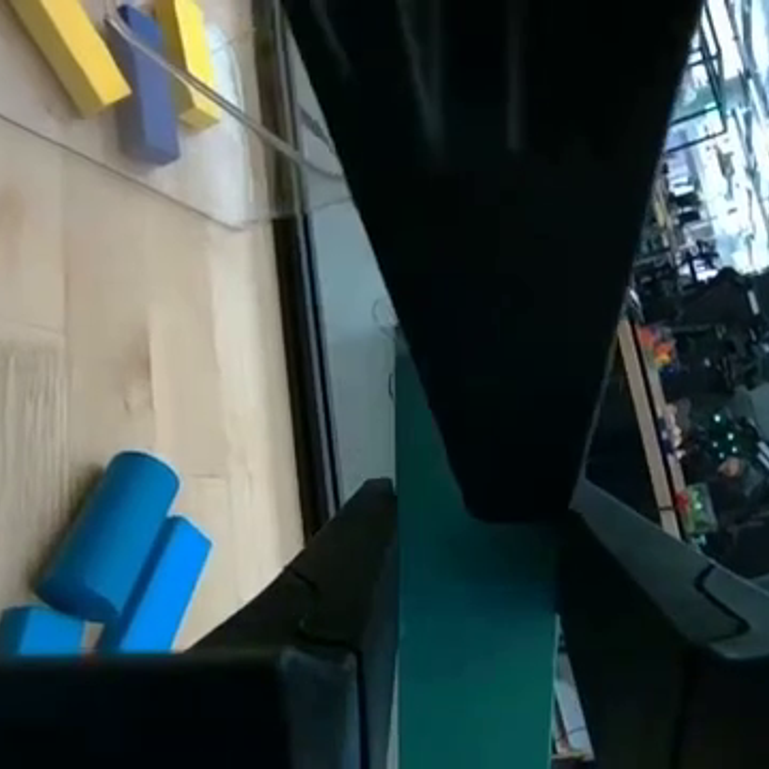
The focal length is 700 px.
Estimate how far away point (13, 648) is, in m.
0.23
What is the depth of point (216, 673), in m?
0.04
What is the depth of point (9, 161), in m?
0.28
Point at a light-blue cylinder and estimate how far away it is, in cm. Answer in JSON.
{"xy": [95, 567], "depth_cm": 24.8}
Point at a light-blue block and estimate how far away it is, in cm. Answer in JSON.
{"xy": [35, 633], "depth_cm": 23.5}
